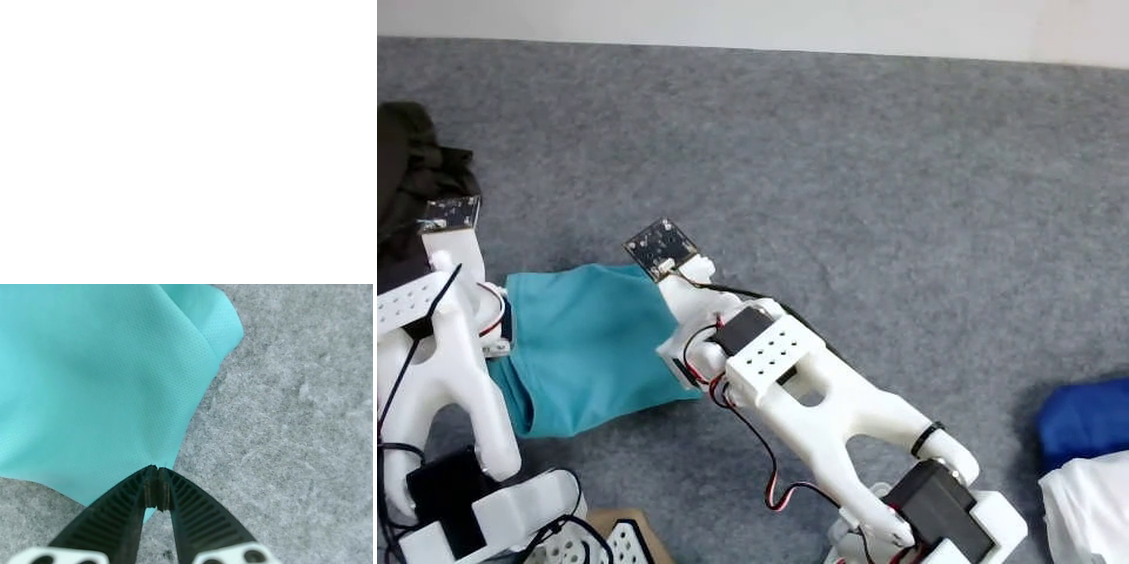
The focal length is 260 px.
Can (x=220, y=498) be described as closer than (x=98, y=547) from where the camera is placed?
No

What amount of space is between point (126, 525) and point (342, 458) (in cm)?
14.1

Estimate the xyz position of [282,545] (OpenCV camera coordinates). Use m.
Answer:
(0.057, 0.075, 0.163)

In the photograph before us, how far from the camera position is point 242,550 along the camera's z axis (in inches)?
3.02

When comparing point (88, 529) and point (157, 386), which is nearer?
point (88, 529)

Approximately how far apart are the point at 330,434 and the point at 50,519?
0.18 meters

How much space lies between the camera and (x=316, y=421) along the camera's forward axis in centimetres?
16.5

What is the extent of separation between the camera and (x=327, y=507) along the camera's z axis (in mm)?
166

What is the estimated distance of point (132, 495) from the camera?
4.02 inches

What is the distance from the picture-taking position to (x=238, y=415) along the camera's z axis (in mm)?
166

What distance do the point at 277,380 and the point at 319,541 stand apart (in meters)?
0.10

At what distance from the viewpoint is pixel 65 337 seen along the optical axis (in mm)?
150

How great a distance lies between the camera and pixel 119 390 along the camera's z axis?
0.492 ft

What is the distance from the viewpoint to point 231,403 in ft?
0.55

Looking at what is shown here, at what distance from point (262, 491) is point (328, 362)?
9.0 centimetres

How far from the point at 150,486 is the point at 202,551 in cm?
3.8

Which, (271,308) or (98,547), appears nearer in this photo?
(98,547)

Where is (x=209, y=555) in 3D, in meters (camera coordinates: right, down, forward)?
(0.006, 0.039, 0.078)

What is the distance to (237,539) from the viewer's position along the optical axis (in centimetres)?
8.3

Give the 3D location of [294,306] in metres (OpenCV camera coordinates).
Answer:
(0.064, -0.072, 0.162)

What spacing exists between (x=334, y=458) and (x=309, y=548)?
0.06 m
